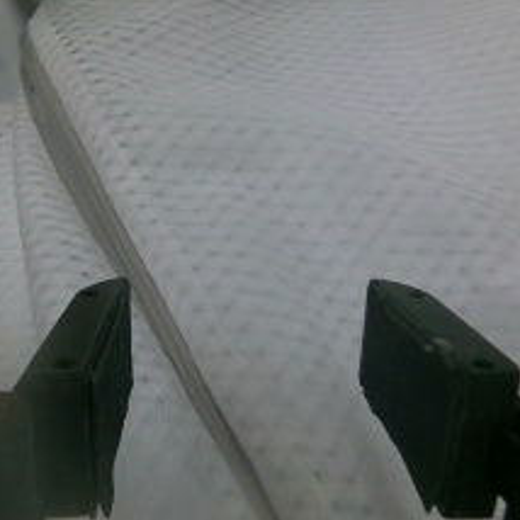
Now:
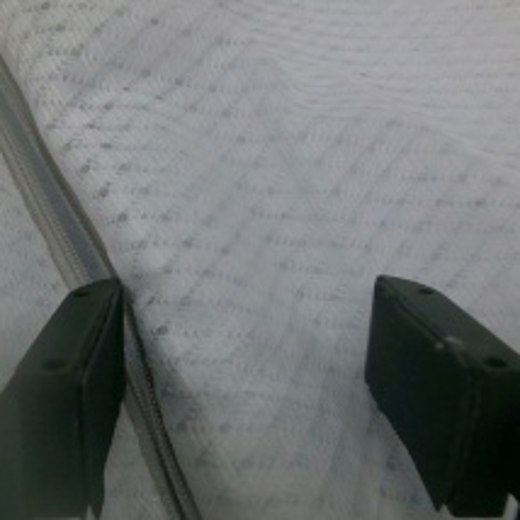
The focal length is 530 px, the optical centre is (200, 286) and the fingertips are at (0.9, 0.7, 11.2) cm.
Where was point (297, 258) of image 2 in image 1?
[301, 266]
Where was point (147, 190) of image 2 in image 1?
[184, 223]
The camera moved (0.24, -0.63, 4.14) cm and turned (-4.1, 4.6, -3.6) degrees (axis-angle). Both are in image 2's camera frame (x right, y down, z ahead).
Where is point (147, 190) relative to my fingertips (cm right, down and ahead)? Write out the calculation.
Match in image 1: (184, 223)
Lens distortion: small
Without the rotation = (184, 223) rotated by (4.1, -4.6, 3.6) degrees = (146, 181)
Shift in y = 181 - 190 = -9 px, too small to triangulate
Depth ≈ 10.1 cm
Right of the camera = (x - centre x) × depth / focal length = (147 - 200) × 10.1 / 530 = -1.0 cm
Down from the camera = (y - centre y) × depth / focal length = (190 - 286) × 10.1 / 530 = -1.8 cm
Offset = (right, down, depth) - fingertips = (-1.0, -1.8, 10.1) - (0.9, 0.7, 11.2) = (-1.9, -2.5, -1.1) cm
Would closing now pinch that exact spot? no
